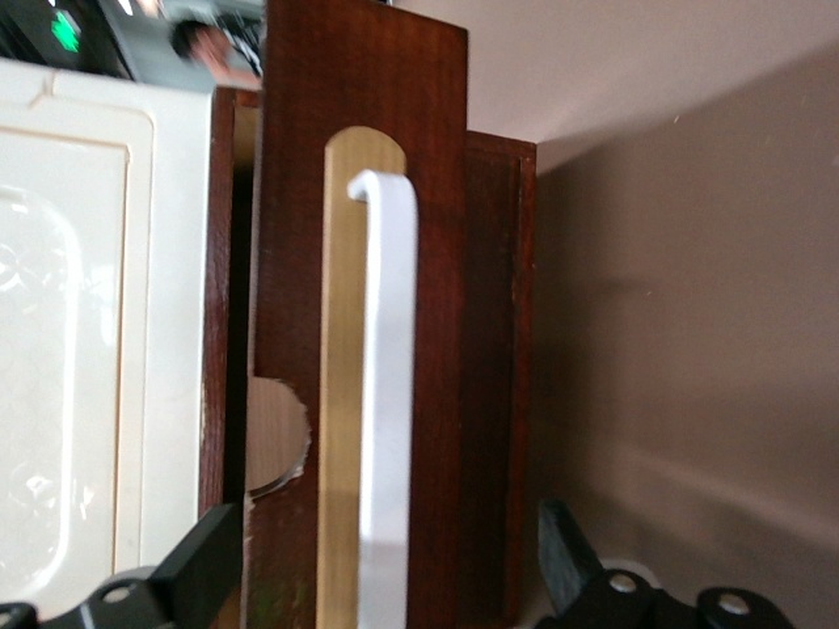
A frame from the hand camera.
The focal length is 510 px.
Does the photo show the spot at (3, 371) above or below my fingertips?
Above

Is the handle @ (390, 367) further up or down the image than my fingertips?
Up

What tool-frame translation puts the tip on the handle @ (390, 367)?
Right by 0.2 cm, then up by 4.0 cm, then back by 0.3 cm

